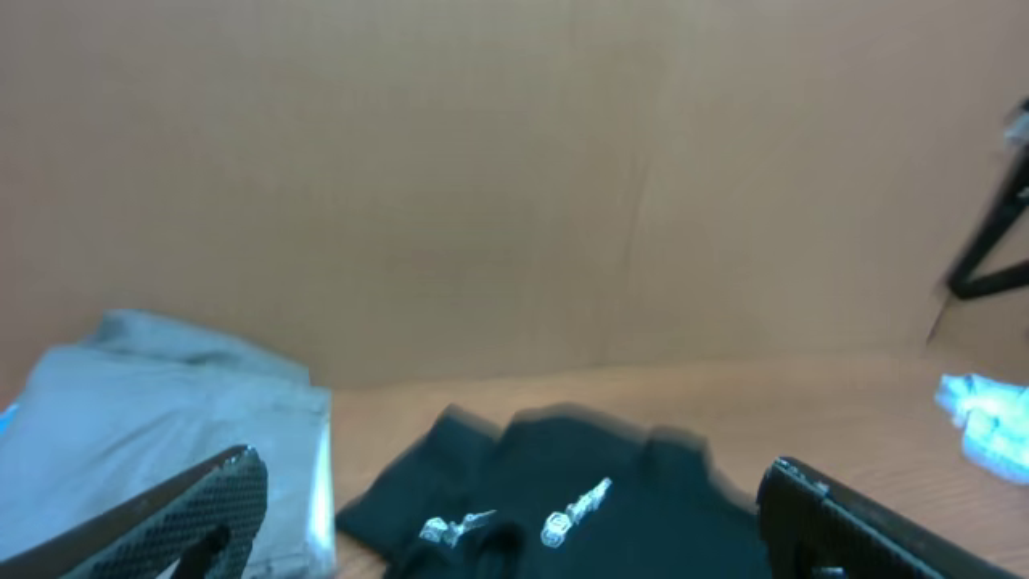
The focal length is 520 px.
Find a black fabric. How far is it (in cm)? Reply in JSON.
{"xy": [666, 529], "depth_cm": 52.1}
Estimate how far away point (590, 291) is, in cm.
69.8
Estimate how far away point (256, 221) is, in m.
0.54
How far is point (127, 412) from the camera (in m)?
0.47
